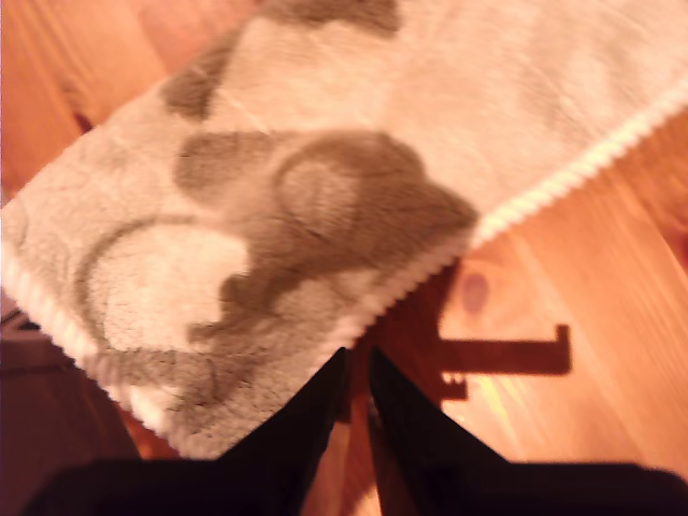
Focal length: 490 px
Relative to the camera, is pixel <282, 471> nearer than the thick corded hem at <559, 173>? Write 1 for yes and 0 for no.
1
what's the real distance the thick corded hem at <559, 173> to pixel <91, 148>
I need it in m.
Approximately 0.193 m.
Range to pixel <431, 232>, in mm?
About 195 mm from the camera.
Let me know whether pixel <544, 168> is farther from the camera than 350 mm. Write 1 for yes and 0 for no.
0
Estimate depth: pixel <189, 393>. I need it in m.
Pixel <189, 393> sits about 0.195 m away.
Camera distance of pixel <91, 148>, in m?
I'd estimate 0.207 m.
